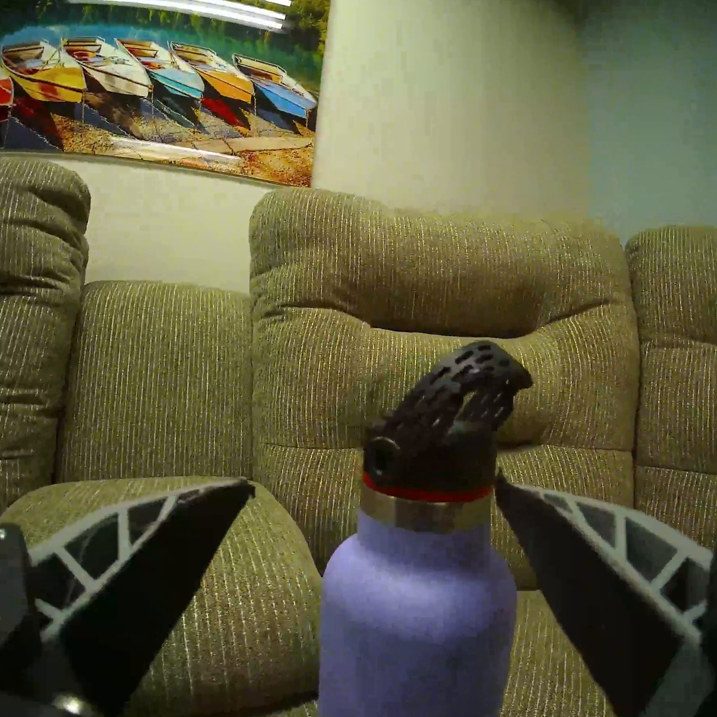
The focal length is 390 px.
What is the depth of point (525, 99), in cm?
132.3
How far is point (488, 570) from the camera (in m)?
0.127
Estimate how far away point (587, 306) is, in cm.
66.1
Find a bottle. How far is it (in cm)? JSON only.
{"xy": [419, 595], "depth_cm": 11.4}
